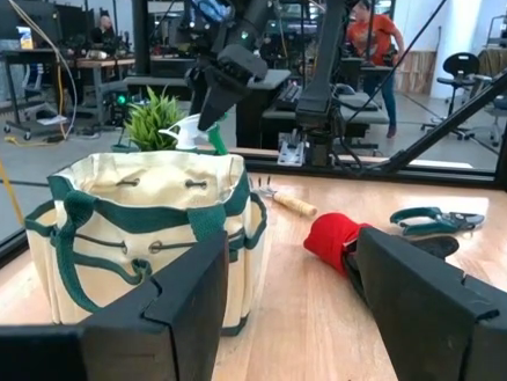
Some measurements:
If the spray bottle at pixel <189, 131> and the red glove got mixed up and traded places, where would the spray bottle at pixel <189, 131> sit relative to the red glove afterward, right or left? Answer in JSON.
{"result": "right"}
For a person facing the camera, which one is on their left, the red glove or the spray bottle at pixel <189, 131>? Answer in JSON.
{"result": "the red glove"}
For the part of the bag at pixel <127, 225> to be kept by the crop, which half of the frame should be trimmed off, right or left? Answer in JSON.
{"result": "right"}
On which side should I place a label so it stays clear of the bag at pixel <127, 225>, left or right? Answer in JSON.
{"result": "right"}
